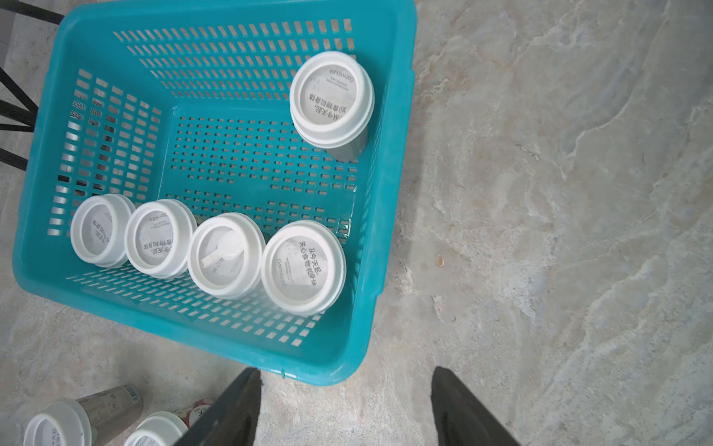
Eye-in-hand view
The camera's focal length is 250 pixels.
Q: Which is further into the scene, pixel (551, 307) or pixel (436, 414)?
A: Pixel (551, 307) is farther.
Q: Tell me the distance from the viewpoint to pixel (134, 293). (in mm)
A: Its depth is about 237 millimeters.
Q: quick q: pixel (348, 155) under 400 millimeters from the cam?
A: yes
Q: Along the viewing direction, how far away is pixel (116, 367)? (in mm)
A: Somewhere near 344 millimeters.
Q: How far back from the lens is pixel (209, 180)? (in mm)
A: About 329 millimeters.
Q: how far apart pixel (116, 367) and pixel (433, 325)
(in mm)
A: Close to 424 millimeters.
